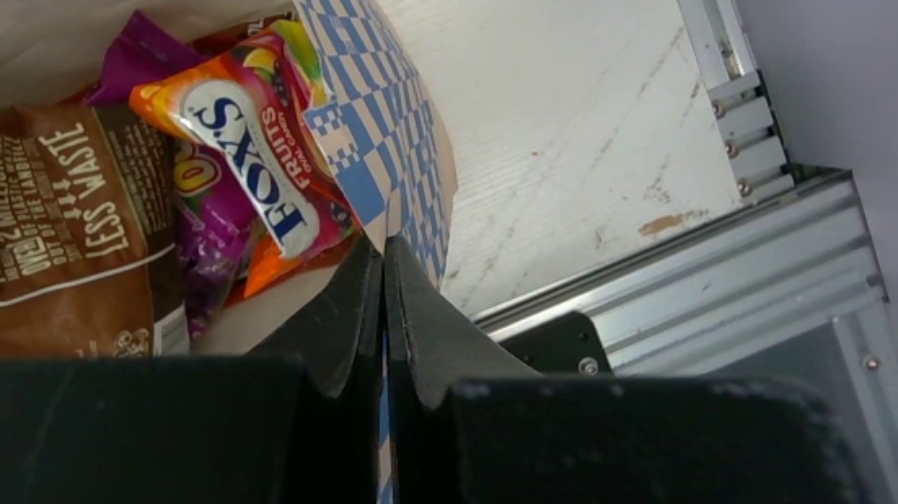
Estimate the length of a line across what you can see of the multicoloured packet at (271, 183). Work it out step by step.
Actual span ≈ 10.9 cm
Edge pixels: (214, 59), (306, 259)
Span in pixels = √((306 - 214)² + (259 - 59)²) = 220 px
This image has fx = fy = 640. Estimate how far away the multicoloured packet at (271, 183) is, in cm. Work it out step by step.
Depth = focal length · actual span / span in pixels = 640 · 10.9 / 220 = 31.7 cm
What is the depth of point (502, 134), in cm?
43.1
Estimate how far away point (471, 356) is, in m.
0.082
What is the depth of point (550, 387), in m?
0.033
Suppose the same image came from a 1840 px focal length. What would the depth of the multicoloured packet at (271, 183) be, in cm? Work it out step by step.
Depth = focal length · actual span / span in pixels = 1840 · 10.9 / 220 = 91.2 cm
